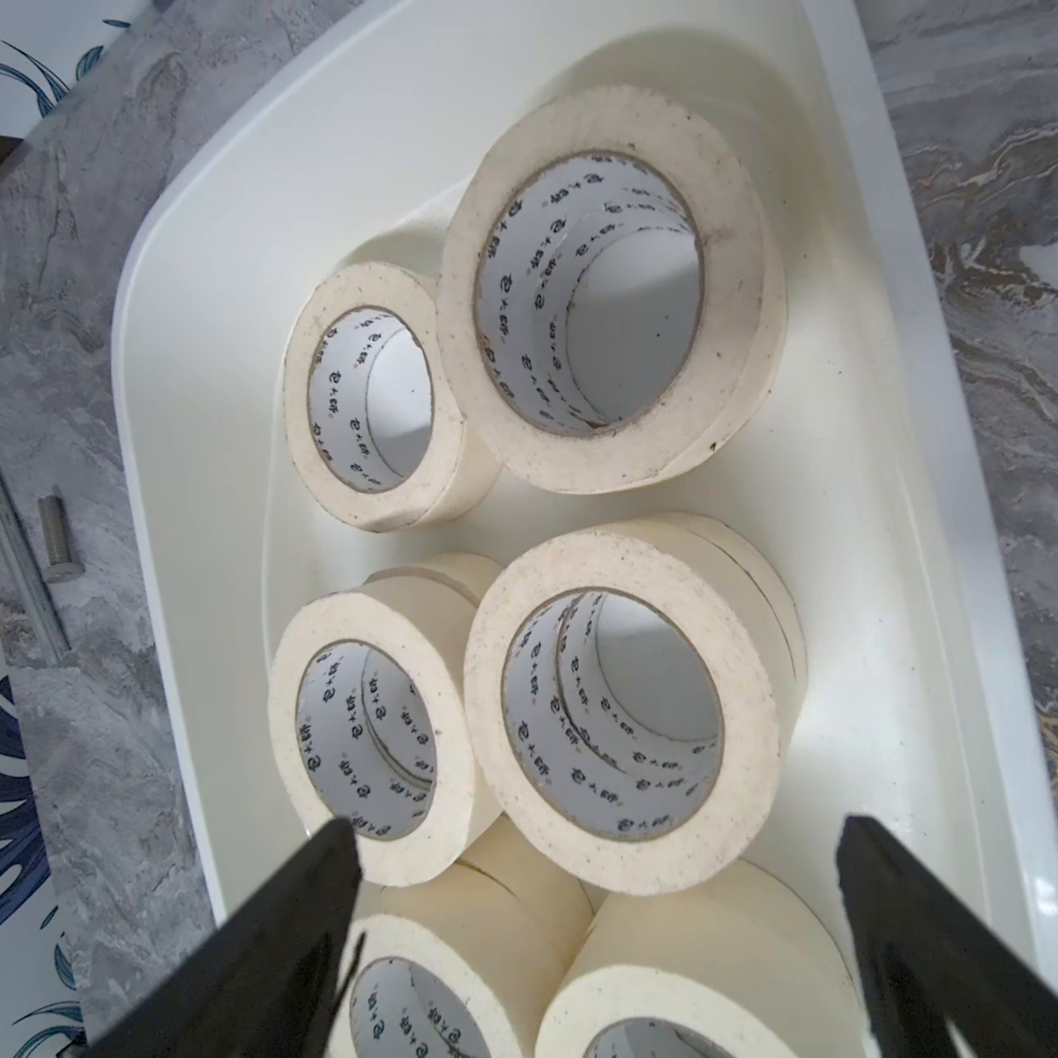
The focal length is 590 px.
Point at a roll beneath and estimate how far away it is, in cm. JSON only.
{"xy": [635, 677], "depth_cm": 27.2}
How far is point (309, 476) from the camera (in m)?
0.301
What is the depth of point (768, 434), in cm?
23.7
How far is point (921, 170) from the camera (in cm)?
20.9
